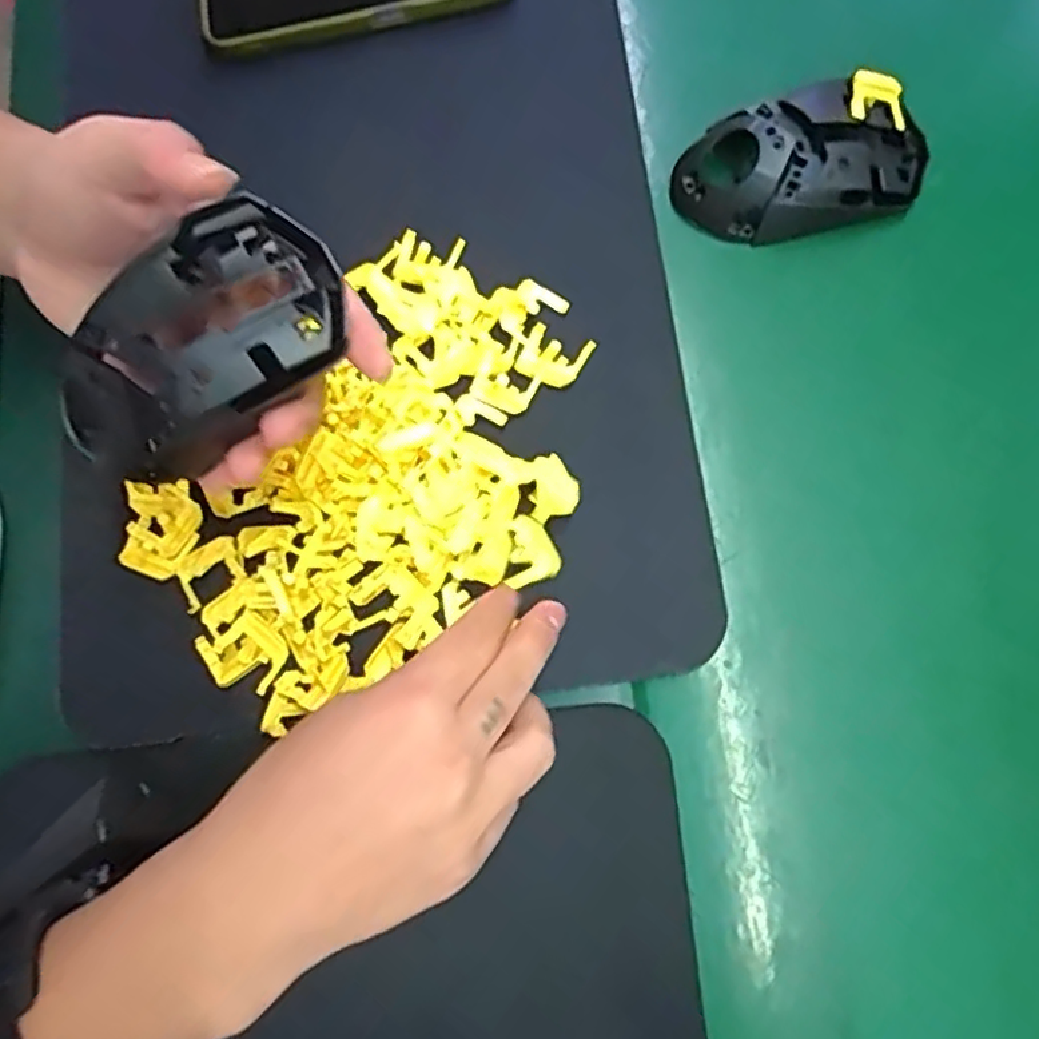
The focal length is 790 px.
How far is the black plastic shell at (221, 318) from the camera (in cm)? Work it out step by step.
Edge pixels: (75, 446), (320, 240)
True span ≈ 10.8 cm
Apparent span = √((320 - 75)² + (446 - 240)²) = 320 px
Depth = focal length × true span / apparent span = 790 × 10.8 / 320 = 26.7 cm
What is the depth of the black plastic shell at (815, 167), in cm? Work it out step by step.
Edge pixels: (674, 209), (919, 128)
True span ≈ 12.2 cm
Apparent span = √((919 - 674)² + (209 - 128)²) = 258 px
Depth = focal length × true span / apparent span = 790 × 12.2 / 258 = 37.4 cm
